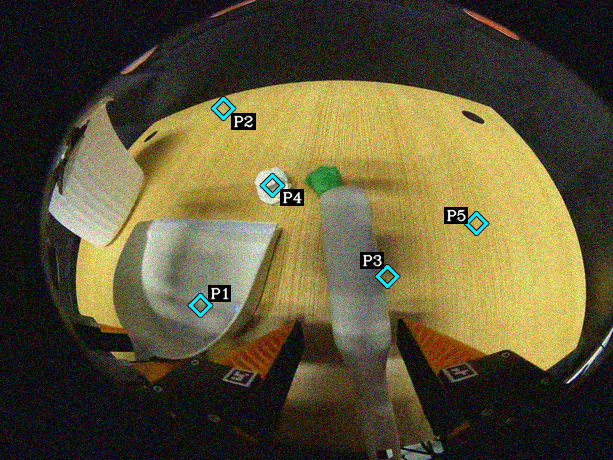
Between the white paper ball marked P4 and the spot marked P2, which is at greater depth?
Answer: the spot marked P2
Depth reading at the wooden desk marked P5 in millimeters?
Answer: 160 millimetres
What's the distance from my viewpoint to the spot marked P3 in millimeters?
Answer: 158 millimetres
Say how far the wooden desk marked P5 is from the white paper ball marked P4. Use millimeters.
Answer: 216 millimetres
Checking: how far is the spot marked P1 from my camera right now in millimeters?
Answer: 171 millimetres
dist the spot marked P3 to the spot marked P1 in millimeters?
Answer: 180 millimetres
